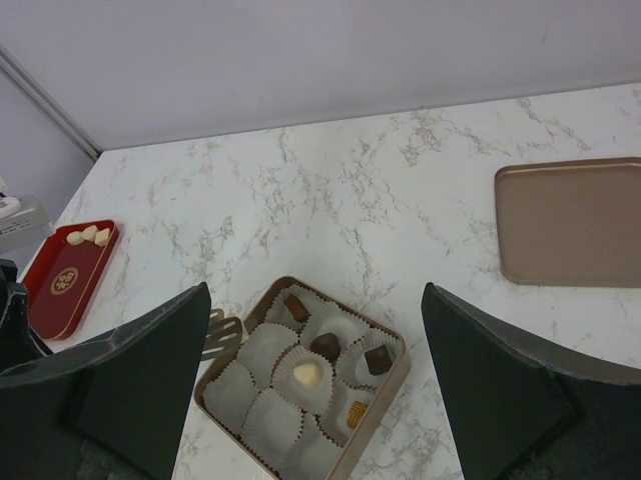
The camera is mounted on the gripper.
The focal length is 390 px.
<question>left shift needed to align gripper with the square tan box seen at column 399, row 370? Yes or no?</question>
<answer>no</answer>
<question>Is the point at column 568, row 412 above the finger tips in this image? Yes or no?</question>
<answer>no</answer>
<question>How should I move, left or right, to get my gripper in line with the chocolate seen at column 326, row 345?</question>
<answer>right</answer>
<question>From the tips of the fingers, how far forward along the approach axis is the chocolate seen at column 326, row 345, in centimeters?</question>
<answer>12.3 cm</answer>
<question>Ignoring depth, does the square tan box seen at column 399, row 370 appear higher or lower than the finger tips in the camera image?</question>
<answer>lower</answer>
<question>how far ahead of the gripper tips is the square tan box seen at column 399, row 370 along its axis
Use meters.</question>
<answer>0.079 m</answer>
